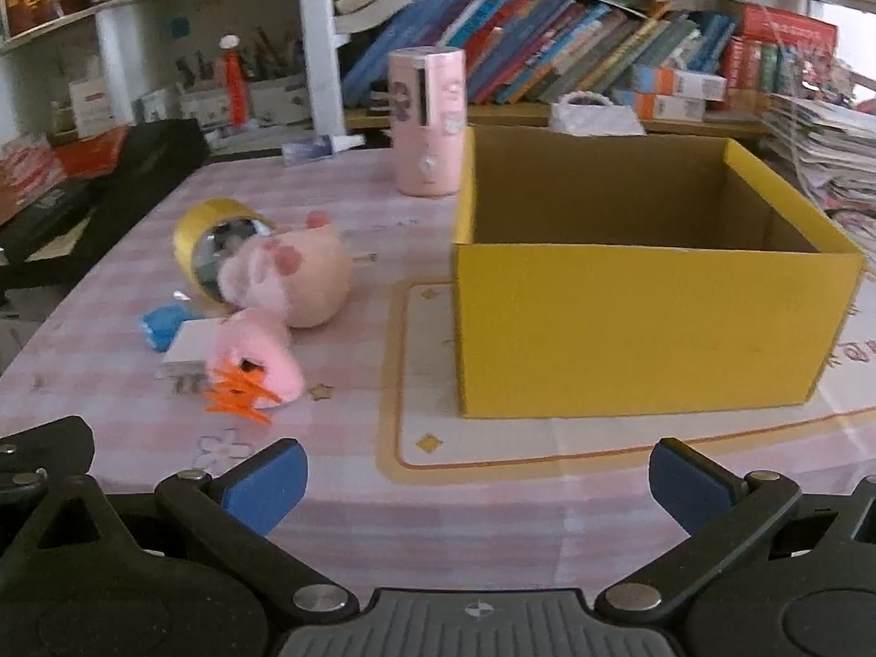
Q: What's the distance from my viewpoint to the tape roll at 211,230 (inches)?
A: 14.5in
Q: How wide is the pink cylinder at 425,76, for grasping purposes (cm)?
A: 8.3cm
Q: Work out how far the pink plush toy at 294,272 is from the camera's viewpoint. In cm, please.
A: 34.7cm
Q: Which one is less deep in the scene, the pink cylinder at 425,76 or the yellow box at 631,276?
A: the yellow box
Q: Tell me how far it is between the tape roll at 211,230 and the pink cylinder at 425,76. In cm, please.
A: 27.4cm
